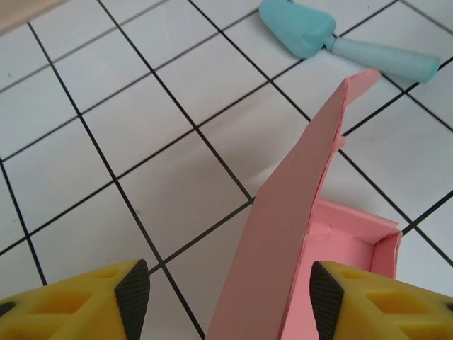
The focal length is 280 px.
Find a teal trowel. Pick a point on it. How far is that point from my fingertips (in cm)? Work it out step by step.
Where the fingertips would meet: at (229, 273), depth: about 9.4 cm
Teal trowel: at (304, 28), depth: about 31.9 cm
Forward = object depth - fingertip depth = 31.9 - 9.4 = 22.5 cm
Right of the fingertips: about 9.0 cm
Down from the fingertips: about -19.8 cm
Total distance = sqrt(forward^2 + right^2 + down^2) = sqrt(22.5^2 + 9.0^2 + (-19.8)^2) = 31.3 cm
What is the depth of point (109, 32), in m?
0.374
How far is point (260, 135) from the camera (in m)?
0.289
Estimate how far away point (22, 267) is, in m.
0.262
